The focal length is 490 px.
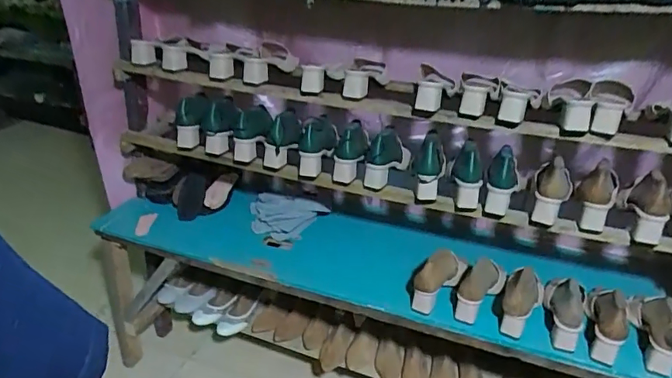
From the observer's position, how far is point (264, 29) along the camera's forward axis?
1.293m

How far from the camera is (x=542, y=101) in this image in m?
1.120

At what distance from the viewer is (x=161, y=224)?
4.780ft

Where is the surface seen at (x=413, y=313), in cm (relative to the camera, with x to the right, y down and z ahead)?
(18.4, 29.7, 117.2)

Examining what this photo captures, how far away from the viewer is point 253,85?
1.173 metres

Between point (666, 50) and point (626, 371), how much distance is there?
73.2 cm

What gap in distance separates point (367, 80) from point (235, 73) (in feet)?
1.130

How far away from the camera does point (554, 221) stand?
42.15 inches

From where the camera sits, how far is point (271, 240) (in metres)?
1.424

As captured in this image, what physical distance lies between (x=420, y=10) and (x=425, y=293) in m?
0.624

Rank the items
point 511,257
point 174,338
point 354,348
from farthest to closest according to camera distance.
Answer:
1. point 174,338
2. point 354,348
3. point 511,257

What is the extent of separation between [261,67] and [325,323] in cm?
87.4

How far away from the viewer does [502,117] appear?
102.2 cm

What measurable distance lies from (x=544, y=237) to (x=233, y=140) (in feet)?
3.084

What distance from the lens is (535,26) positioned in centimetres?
104.4

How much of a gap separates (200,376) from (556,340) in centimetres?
125.7

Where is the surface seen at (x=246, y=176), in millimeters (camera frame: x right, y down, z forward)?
(-291, -39, 1596)

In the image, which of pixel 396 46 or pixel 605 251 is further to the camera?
pixel 605 251

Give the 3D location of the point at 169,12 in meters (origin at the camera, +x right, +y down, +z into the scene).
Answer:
(-0.469, -0.499, 1.383)

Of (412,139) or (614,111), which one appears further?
(412,139)

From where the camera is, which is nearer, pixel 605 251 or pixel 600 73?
pixel 600 73

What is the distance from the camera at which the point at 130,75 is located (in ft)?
4.329

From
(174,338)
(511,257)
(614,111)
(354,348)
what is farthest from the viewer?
(174,338)
